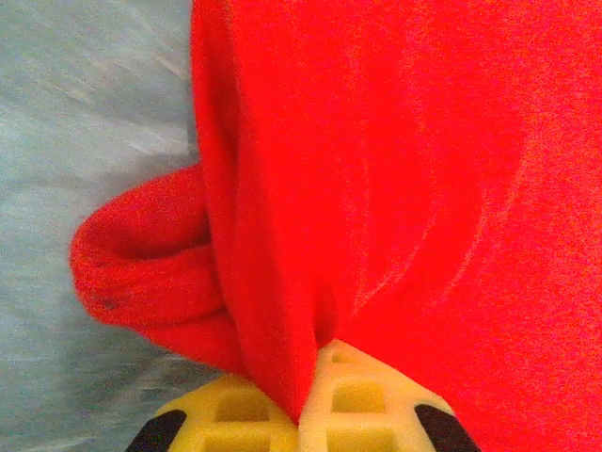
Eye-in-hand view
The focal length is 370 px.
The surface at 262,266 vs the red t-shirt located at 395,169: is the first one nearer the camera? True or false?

true

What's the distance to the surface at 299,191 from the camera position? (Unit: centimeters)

9.5 cm

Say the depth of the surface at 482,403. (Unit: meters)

0.125 m

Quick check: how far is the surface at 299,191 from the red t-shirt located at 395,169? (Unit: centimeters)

3.5 cm

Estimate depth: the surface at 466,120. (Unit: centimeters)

12.2 cm

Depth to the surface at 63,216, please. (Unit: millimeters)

87 mm

